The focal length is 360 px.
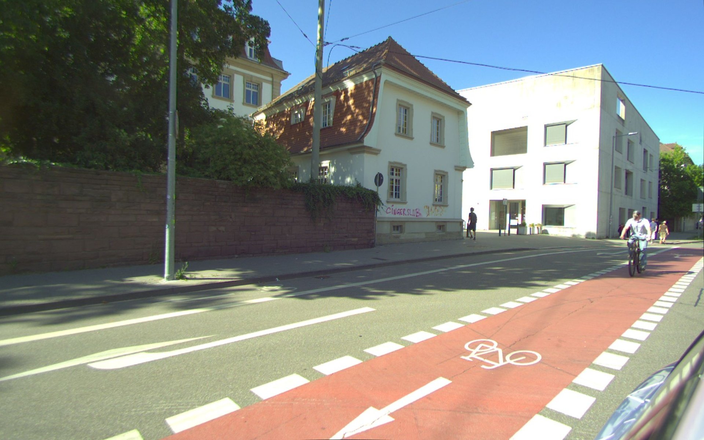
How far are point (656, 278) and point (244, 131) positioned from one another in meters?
12.1

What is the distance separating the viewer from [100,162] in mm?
9345

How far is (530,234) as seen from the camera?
28.0 metres

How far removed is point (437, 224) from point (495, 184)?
18.6 metres

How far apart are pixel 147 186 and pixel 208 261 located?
8.34ft

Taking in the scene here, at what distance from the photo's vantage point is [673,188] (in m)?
52.6

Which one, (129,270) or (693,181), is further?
(693,181)

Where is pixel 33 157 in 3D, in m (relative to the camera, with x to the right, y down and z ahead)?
(-8.27, -1.49, 9.60)

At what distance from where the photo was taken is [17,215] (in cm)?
797

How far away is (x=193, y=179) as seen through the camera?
10.5 metres

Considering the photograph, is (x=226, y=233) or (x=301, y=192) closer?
(x=226, y=233)

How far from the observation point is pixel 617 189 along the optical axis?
32.6m

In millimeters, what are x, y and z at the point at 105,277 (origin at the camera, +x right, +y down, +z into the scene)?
(-5256, 1288, 7895)

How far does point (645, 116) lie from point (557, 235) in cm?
2331

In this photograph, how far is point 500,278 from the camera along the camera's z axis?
9.28 m

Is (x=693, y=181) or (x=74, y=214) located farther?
(x=693, y=181)

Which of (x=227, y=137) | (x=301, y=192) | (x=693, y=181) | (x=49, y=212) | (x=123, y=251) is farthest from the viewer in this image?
(x=693, y=181)

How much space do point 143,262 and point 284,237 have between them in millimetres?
4434

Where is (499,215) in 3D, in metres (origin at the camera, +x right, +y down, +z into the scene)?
(15.54, -0.09, 37.09)

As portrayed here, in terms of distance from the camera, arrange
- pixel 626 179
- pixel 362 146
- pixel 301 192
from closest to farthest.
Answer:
pixel 301 192 → pixel 362 146 → pixel 626 179

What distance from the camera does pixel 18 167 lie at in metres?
7.96

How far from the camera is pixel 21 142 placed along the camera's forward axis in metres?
12.4

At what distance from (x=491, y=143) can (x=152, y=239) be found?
34.0m
